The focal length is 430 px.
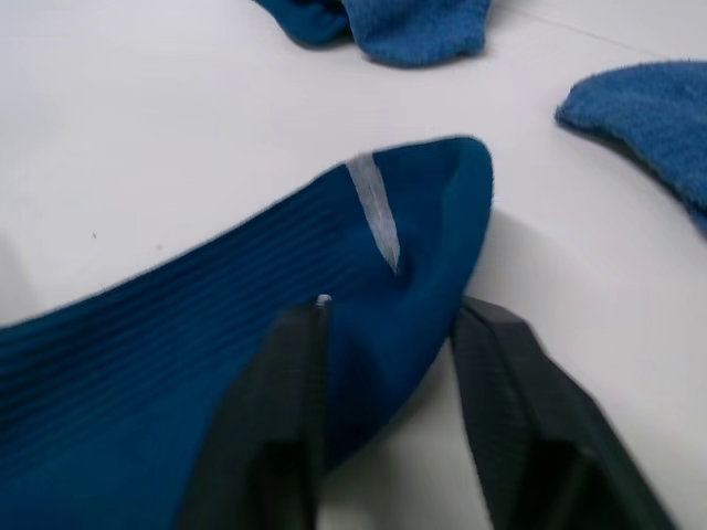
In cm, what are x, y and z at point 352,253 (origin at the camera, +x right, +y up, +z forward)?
(0.0, 0.3, 12.7)

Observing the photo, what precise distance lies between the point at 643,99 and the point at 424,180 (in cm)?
8.1

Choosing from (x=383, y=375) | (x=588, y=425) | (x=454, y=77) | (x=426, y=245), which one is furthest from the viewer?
(x=454, y=77)

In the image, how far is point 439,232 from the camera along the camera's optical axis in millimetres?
115

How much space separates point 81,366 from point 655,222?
0.550 feet

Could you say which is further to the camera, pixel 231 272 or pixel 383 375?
pixel 231 272

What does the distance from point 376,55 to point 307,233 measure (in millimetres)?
112

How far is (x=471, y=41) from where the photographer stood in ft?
0.615

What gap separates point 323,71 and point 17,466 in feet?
0.602

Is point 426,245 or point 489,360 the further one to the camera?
point 426,245

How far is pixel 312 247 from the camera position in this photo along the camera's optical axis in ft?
0.421

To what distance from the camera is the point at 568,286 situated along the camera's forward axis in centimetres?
11.4

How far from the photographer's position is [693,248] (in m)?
0.121

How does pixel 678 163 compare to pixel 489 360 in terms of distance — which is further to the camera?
pixel 678 163

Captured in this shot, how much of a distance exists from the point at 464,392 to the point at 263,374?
0.131ft

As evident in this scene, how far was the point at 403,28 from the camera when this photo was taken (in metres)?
0.196

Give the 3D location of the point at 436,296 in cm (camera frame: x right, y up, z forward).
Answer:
(1.8, -0.7, 9.2)

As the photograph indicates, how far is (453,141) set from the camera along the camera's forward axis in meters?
0.127

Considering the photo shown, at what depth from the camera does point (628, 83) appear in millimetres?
149

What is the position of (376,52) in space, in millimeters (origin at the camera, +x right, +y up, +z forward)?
(10, 98, 197)

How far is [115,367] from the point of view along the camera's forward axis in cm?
11.3

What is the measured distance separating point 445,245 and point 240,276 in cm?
5.8

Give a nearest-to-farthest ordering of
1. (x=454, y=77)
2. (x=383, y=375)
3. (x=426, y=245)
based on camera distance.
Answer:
(x=383, y=375) < (x=426, y=245) < (x=454, y=77)
